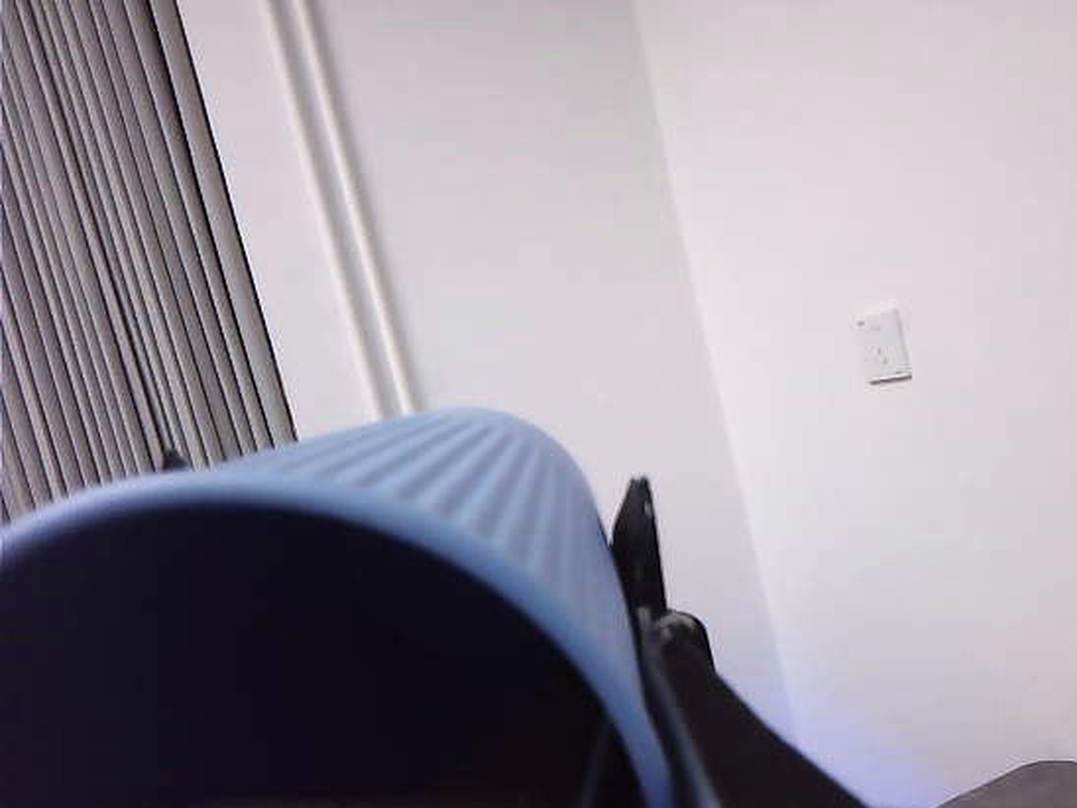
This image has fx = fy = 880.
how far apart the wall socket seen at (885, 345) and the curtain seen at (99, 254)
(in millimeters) 1144
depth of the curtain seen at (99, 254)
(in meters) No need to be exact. 1.33
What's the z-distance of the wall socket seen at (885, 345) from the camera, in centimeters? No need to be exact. 108
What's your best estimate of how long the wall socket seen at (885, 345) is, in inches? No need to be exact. 4
